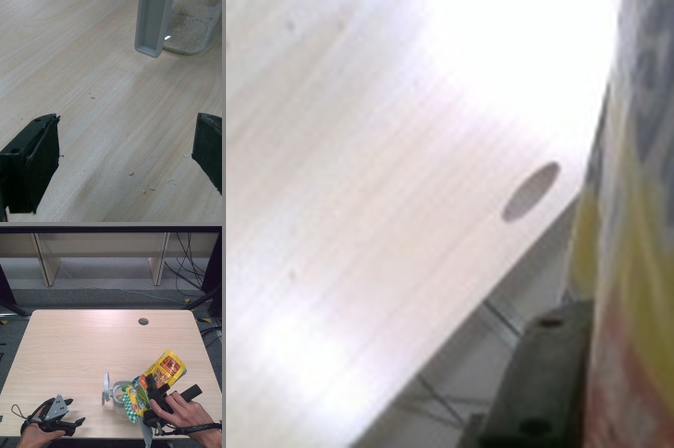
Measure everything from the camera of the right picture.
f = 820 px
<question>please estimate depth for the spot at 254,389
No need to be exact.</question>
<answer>45 centimetres</answer>
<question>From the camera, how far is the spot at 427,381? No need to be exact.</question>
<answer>175 centimetres</answer>
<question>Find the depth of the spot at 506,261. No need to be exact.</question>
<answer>60 centimetres</answer>
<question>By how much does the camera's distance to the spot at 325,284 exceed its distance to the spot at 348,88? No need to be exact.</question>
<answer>10 centimetres</answer>
